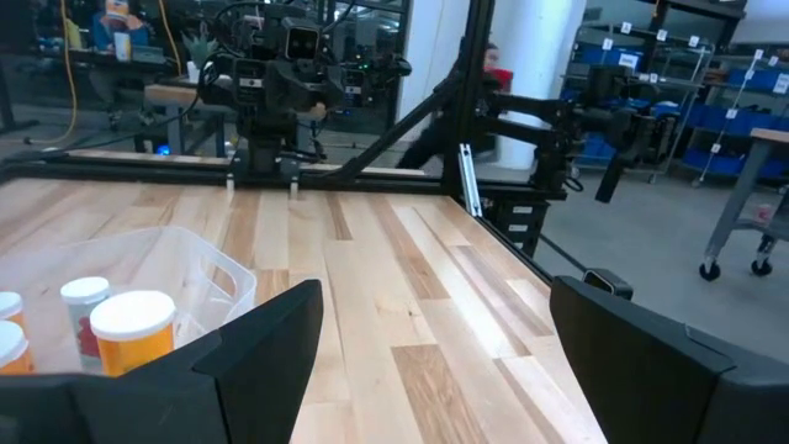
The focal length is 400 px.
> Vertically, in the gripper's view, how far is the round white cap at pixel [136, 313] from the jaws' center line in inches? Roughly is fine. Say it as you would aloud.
down: three inches
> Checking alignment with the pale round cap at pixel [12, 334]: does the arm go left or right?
left
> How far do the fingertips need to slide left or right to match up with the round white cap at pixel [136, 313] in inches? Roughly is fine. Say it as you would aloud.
left: seven inches
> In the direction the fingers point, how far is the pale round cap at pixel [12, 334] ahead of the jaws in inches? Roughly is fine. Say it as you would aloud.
three inches
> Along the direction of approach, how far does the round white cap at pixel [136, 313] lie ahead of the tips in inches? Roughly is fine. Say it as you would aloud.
five inches
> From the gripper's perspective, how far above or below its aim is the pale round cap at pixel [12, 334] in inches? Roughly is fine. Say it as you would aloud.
down: three inches
